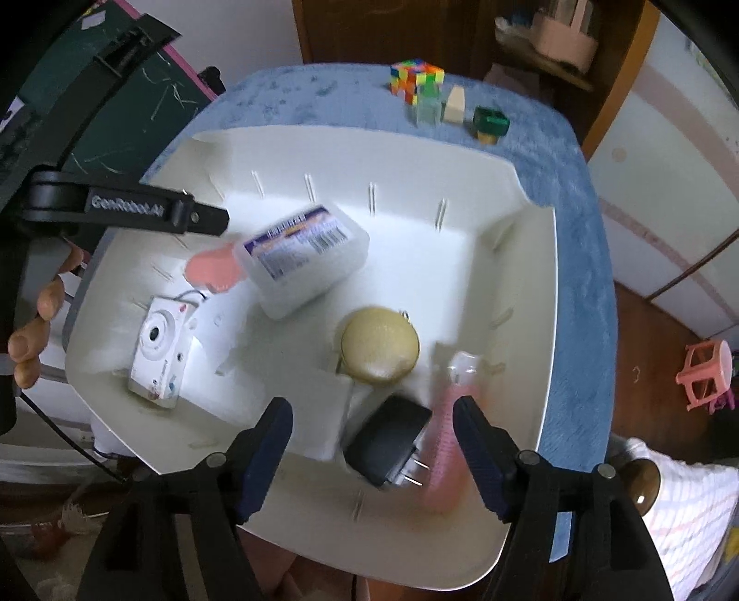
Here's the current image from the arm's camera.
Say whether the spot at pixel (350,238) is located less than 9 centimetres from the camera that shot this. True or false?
false

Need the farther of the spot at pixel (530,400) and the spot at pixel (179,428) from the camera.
Between the spot at pixel (530,400) and the spot at pixel (179,428), the object deeper in the scene is the spot at pixel (179,428).

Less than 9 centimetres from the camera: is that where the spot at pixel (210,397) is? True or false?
false

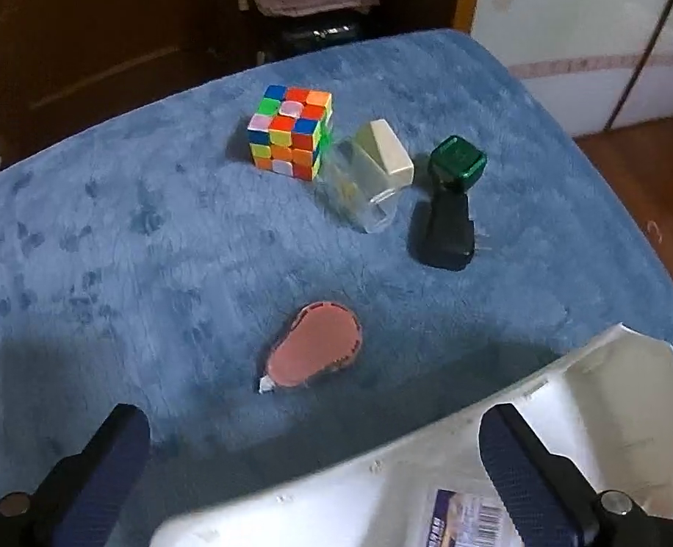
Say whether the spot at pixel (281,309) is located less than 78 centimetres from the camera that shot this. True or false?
true

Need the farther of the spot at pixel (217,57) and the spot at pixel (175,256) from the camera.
Between the spot at pixel (217,57) and the spot at pixel (175,256), the object deeper in the scene is the spot at pixel (217,57).

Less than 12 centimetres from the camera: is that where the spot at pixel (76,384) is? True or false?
false

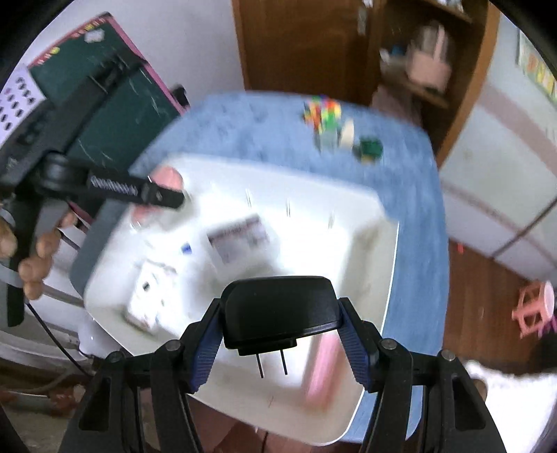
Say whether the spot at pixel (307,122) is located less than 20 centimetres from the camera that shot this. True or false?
false

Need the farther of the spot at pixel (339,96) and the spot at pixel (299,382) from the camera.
Between the spot at pixel (339,96) and the spot at pixel (299,382), the object deeper in the scene is the spot at pixel (339,96).

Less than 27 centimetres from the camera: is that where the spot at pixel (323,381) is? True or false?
true

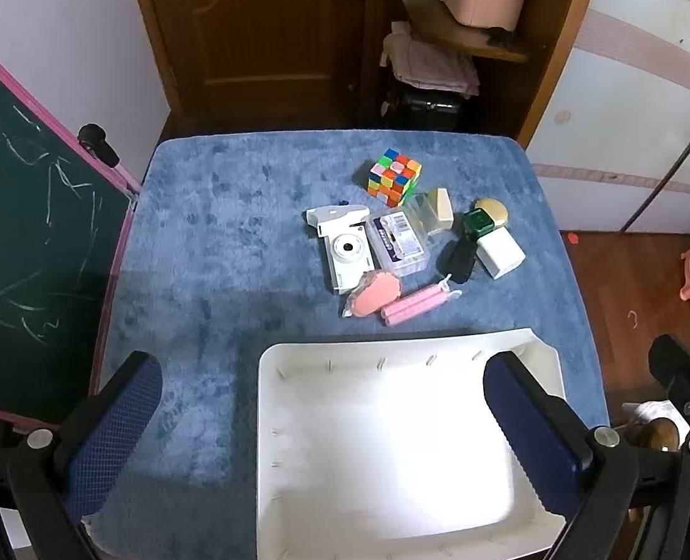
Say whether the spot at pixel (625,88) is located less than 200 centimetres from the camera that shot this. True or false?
true

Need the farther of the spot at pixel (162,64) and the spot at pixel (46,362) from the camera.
Between the spot at pixel (162,64) and the spot at pixel (46,362), the object deeper in the scene is the spot at pixel (162,64).

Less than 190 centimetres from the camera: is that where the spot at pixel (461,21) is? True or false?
true

